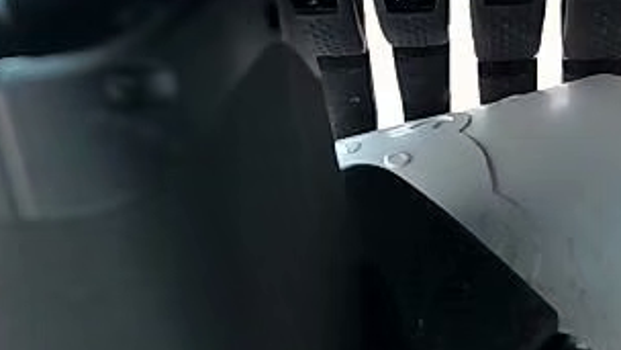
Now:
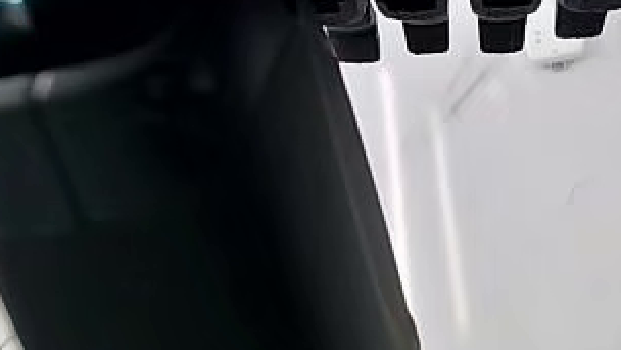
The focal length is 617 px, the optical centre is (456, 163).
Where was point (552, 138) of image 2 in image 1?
hidden
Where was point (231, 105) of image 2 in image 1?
on the gripper
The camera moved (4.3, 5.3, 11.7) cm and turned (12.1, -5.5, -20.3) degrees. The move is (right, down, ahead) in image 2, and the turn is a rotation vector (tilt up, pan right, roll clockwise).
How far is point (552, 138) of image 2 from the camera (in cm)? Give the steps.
In image 1: hidden, so can't triangulate
Depth ≈ 75.9 cm
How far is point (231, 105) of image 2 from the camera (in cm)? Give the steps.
In image 1: it moves with the camera, so can't triangulate
Depth ≈ 4.9 cm
